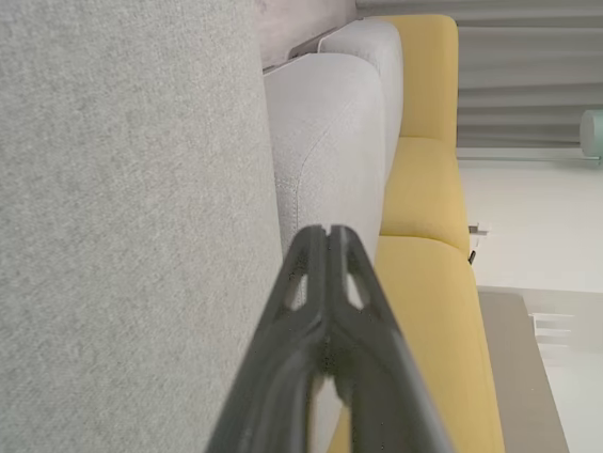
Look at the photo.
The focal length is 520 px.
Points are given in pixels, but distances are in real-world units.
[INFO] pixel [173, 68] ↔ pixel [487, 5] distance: 11.7 ft
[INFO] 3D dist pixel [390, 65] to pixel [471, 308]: 3.4 ft
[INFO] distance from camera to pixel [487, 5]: 10.7 ft
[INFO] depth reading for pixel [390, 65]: 6.5 ft
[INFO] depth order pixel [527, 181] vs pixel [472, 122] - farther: pixel [472, 122]
